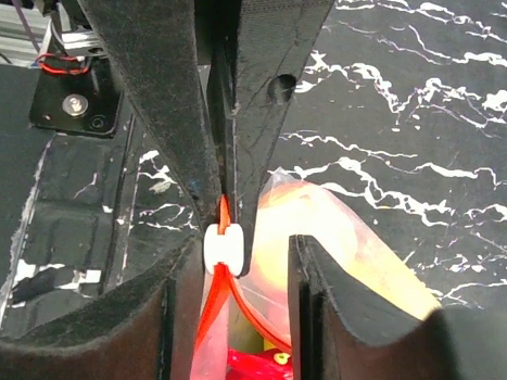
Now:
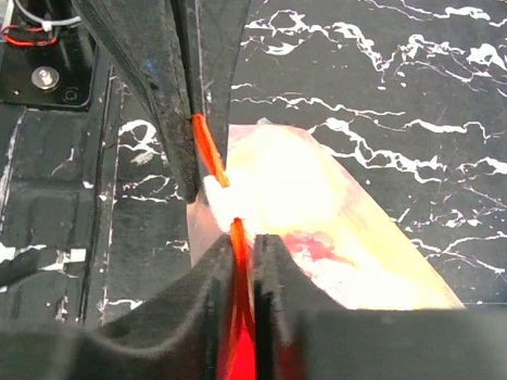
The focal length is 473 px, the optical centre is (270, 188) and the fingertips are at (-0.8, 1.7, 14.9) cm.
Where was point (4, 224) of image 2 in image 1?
[27, 242]
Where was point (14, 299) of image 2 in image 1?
[31, 314]
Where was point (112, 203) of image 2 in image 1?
[128, 228]
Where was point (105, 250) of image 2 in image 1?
[119, 272]
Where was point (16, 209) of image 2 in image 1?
[39, 228]
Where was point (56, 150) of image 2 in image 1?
[80, 174]
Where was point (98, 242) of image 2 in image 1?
[112, 264]
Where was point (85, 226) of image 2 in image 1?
[101, 248]
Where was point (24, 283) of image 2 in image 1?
[41, 300]
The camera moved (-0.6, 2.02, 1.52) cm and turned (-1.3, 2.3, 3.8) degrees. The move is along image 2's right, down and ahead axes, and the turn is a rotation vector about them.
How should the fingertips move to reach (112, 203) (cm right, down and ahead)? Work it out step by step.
Same point in image 1: (128, 228)
Lens distortion: small
Corrected for the turn = (128, 228) rotated by (1.3, -2.3, -3.8) degrees = (110, 228)
Parallax in y = 228 - 203 = 25 px
Pixels from centre = 228 - 188 = 40 px
Depth = (focal length * move down - pixels from centre * move ahead) / parallax = (473 * 2.02 - 40 * 1.52) / 25 = (955.46 - 60.8) / 25 = 894.66 / 25 = 35.8 cm
Right of the camera ~ -12.1 cm
Down from the camera ~ 1.2 cm
From the fingertips = (right, down, depth) - fingertips = (-12.1, 1.2, 35.8) - (-0.8, 1.7, 14.9) = (-11.3, -0.5, 20.9) cm
Would closing now pinch that exact spot? no
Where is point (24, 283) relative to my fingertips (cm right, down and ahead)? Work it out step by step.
Same point in image 1: (41, 300)
Lens distortion: small
Corrected for the turn = (41, 300) rotated by (1.3, -2.3, -3.8) degrees = (26, 307)
Parallax in y = 307 - 283 = 24 px
Pixels from centre = 307 - 188 = 119 px
Depth = (focal length * move down - pixels from centre * move ahead) / parallax = (473 * 2.02 - 119 * 1.52) / 24 = (955.46 - 180.88) / 24 = 774.58 / 24 = 32.3 cm
Right of the camera ~ -17.1 cm
Down from the camera ~ 6.6 cm
From the fingertips = (right, down, depth) - fingertips = (-17.1, 6.6, 32.3) - (-0.8, 1.7, 14.9) = (-16.3, 4.9, 17.4) cm
Would closing now pinch that exact spot? no
